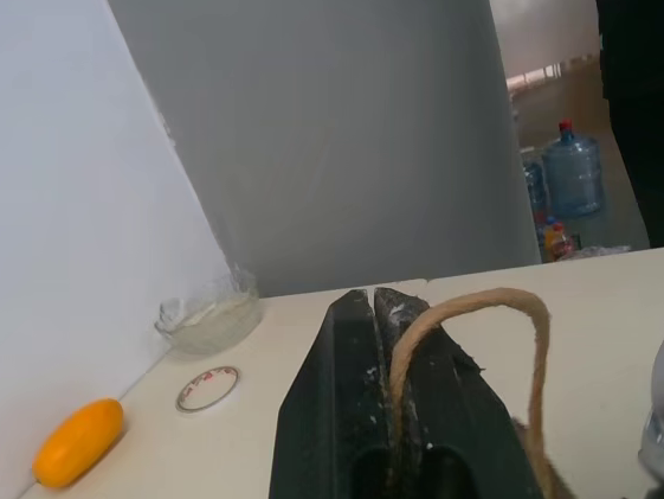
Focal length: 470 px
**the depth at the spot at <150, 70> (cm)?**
74.4

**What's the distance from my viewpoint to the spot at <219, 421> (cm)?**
51.1

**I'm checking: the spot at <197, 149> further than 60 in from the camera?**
No

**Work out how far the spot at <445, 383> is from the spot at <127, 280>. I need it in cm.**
68.5

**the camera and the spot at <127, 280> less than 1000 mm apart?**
Yes

